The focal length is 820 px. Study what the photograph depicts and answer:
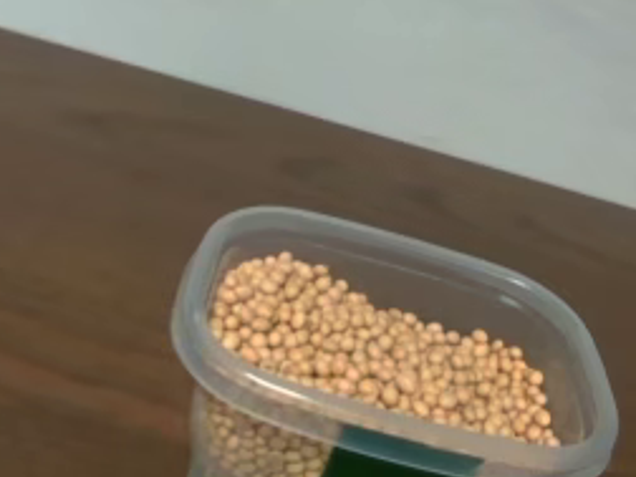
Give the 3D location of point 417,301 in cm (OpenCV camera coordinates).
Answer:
(4.2, 2.7, 35.1)

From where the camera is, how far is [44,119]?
503 millimetres

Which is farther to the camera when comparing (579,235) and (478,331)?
(579,235)

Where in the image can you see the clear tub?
(589, 445)

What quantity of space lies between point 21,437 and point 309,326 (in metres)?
0.113

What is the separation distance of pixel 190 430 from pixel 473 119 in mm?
381

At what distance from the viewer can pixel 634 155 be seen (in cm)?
63.3

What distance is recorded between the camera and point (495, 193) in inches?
23.54

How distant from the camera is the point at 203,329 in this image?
0.264m

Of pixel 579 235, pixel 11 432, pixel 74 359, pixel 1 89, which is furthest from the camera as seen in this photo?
pixel 579 235

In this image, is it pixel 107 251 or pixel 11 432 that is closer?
pixel 11 432

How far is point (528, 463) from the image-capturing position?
25.5 centimetres

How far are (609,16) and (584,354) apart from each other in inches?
13.68

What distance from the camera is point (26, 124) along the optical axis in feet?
1.612

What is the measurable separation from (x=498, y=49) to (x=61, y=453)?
1.412 ft

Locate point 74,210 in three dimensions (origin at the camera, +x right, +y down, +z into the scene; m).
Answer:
(-0.128, -0.015, 0.430)

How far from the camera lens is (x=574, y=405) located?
0.308 metres

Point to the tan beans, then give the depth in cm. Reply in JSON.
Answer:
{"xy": [374, 344], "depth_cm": 31.5}

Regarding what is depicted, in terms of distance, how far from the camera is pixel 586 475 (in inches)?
10.30
